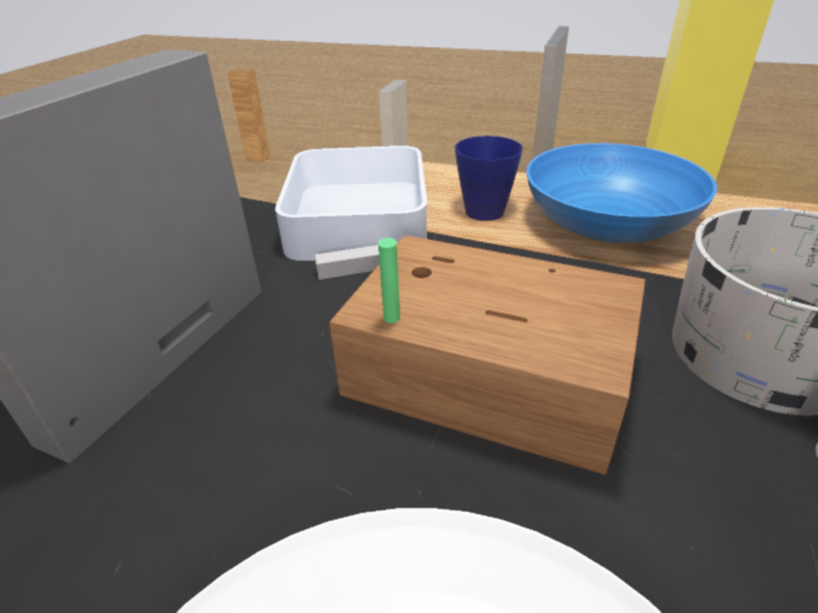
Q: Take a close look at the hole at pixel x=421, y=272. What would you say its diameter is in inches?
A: 0.5
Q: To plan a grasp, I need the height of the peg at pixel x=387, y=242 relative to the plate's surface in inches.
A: 2.0
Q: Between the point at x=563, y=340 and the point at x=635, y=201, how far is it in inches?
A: 12.7
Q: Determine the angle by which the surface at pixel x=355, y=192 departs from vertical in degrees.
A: 90
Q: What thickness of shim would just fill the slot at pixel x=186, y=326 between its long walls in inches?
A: 0.5
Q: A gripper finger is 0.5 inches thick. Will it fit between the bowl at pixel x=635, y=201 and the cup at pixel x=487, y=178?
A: No
